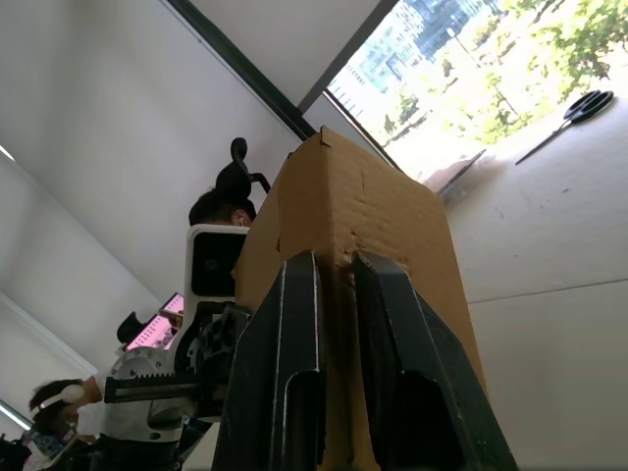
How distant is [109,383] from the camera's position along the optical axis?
7.34 inches

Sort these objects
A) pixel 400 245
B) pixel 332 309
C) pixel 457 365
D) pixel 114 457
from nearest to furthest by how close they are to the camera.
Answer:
1. pixel 457 365
2. pixel 332 309
3. pixel 400 245
4. pixel 114 457

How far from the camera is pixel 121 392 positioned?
0.18 meters

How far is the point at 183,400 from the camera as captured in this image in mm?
210

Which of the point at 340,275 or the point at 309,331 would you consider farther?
the point at 340,275

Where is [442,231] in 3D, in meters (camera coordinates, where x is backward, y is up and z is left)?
(-0.148, 0.001, -0.049)

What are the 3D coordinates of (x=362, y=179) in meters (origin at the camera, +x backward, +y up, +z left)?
(-0.122, 0.017, -0.015)

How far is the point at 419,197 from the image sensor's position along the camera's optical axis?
0.14 meters

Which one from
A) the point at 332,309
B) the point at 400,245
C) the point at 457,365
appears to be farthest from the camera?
the point at 400,245

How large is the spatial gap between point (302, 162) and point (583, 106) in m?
0.52

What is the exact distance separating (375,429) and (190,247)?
199mm

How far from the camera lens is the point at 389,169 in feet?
0.44

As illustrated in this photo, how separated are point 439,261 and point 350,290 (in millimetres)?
57

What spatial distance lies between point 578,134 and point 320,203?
1.558 ft

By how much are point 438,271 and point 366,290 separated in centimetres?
6.3

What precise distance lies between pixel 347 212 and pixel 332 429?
0.06m

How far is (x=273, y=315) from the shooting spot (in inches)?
2.76

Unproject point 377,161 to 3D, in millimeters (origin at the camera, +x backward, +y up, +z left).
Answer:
(-132, 25, -22)

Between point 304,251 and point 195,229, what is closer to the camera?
point 304,251

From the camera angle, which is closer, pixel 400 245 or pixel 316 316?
pixel 316 316

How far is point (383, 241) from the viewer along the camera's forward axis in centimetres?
11.7

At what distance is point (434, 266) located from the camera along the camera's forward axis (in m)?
0.14

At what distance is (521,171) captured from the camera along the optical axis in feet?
1.64
